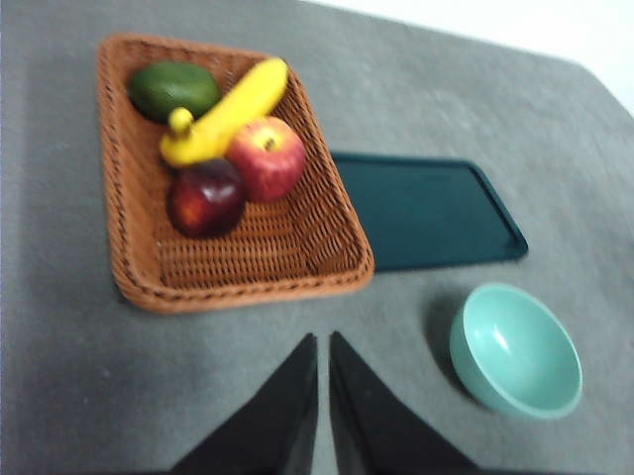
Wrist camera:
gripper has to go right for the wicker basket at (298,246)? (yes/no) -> no
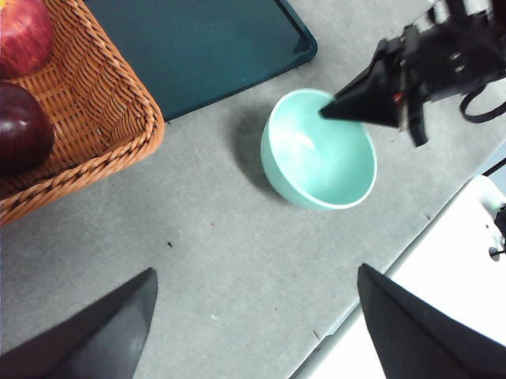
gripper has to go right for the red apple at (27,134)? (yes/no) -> no
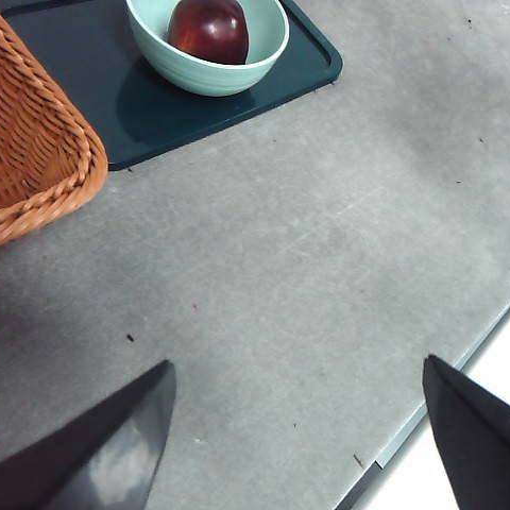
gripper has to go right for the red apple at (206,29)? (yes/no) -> no
